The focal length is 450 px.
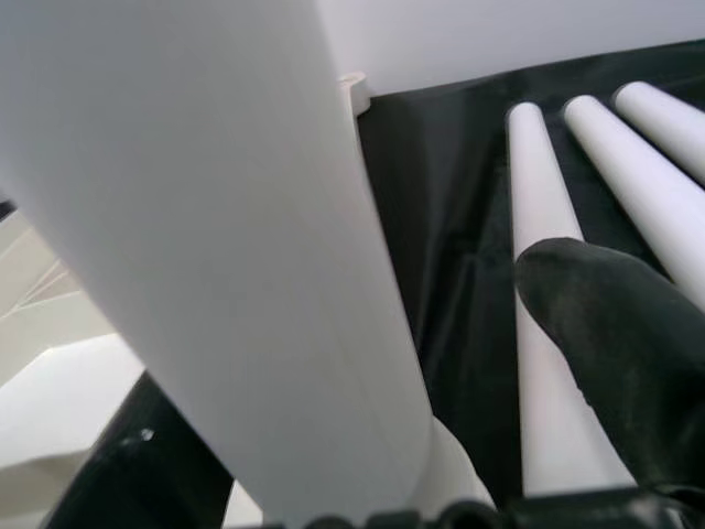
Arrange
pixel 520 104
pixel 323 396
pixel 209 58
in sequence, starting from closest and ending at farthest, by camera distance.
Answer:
pixel 209 58, pixel 323 396, pixel 520 104

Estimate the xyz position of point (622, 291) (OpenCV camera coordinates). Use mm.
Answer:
(43, 5, 72)

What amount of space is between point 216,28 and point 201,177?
0.016 m

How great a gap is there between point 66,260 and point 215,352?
0.073ft

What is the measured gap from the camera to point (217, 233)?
0.177 ft

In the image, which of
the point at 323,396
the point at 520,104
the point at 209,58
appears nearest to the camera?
the point at 209,58

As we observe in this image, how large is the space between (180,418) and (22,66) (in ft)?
0.168

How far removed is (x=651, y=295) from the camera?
7.0 cm

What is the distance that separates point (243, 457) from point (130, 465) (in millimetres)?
16

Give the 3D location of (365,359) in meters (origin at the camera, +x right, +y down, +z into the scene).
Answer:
(0.002, 0.016, 0.071)

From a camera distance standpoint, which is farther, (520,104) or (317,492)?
(520,104)

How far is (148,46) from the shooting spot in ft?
0.147

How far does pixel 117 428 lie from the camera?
6.6 cm

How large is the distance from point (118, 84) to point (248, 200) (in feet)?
0.058

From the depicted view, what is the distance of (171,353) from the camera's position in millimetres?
62

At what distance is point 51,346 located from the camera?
11.04 inches

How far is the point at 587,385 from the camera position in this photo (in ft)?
0.241

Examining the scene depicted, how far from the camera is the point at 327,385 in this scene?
6.7 cm

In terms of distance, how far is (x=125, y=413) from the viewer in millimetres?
68

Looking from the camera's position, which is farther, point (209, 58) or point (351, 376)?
point (351, 376)

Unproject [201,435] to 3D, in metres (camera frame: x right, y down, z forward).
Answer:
(-0.024, 0.028, 0.069)

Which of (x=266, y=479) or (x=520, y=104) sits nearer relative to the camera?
(x=266, y=479)
